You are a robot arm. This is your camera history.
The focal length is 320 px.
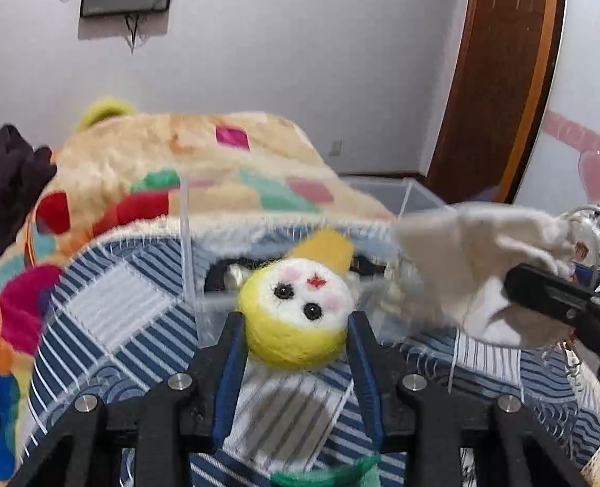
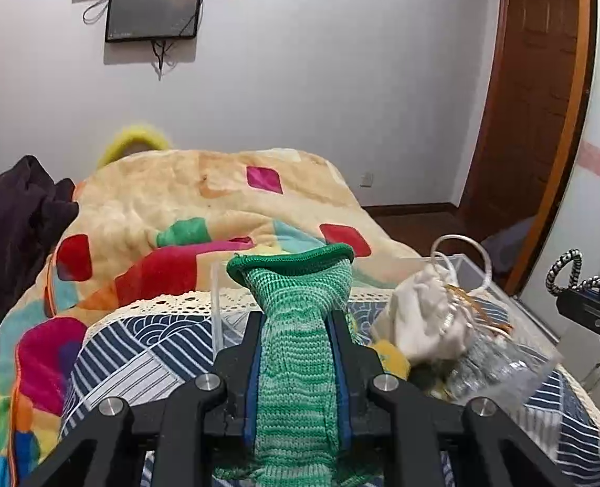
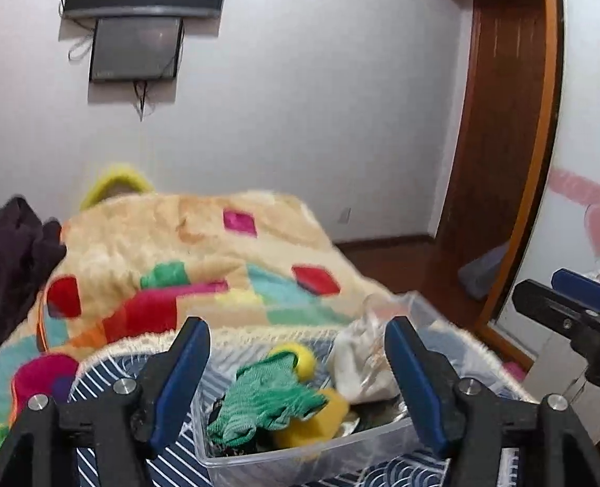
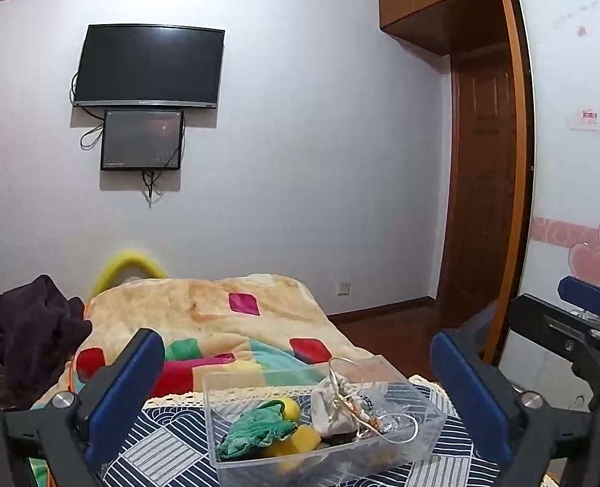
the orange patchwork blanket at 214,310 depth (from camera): 82.3cm
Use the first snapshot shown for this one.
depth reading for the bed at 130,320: 21.2cm
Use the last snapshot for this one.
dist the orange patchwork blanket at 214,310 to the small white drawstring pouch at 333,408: 56.7cm
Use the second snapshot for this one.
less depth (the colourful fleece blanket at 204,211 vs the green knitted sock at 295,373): the green knitted sock
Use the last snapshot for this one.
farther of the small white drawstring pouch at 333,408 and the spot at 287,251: the spot at 287,251
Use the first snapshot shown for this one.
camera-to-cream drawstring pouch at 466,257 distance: 14.0cm
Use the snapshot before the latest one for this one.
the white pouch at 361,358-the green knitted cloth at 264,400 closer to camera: the green knitted cloth
